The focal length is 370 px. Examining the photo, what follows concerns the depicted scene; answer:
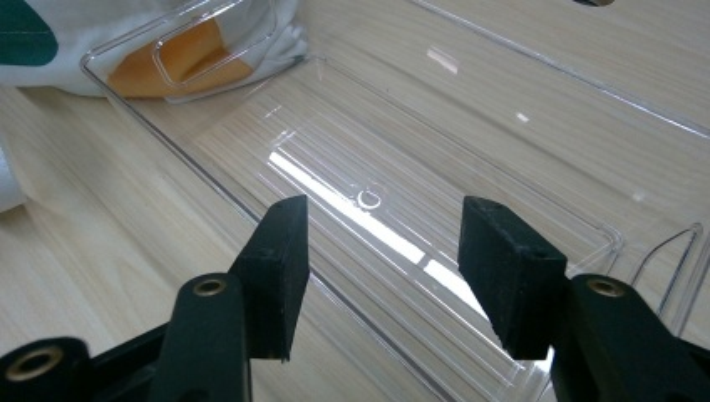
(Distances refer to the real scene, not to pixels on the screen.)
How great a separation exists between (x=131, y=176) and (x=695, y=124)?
388mm

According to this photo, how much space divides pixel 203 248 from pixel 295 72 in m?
0.156

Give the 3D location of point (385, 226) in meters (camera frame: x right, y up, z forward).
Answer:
(0.018, -0.015, 0.213)

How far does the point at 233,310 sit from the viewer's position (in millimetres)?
61

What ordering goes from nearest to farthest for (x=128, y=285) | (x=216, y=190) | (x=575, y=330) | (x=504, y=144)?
1. (x=575, y=330)
2. (x=128, y=285)
3. (x=216, y=190)
4. (x=504, y=144)

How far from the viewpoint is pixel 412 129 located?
0.254 metres

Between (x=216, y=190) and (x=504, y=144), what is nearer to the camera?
(x=216, y=190)

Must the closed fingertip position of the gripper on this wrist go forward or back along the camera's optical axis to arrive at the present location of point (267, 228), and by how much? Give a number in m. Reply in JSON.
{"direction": "back", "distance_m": 0.031}

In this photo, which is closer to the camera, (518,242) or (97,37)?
(518,242)

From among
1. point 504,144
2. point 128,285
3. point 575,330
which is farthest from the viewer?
point 504,144

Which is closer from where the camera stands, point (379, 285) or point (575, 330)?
point (575, 330)

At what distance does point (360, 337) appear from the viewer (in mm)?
178

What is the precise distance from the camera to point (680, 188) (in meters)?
0.228

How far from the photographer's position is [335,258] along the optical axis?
0.202 meters

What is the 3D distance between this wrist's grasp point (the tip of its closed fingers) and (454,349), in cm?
9.9

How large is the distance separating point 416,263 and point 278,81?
0.579ft

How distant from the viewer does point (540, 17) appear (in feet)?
1.079

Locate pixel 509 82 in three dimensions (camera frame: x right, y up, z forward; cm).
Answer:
(12.0, 9.1, 28.1)

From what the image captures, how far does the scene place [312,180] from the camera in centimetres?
23.1

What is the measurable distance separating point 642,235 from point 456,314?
12.4cm

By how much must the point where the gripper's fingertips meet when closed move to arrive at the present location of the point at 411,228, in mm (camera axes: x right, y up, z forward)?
(24, -10, 100)

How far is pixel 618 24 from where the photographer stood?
324mm

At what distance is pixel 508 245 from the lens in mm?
77

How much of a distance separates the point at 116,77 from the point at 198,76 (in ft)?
0.164

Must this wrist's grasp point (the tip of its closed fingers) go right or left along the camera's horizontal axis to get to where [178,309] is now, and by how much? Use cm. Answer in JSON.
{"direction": "left", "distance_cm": 3.8}

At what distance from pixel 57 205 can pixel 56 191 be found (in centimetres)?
1.1

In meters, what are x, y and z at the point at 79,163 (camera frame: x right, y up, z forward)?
(-0.181, 0.025, 0.238)
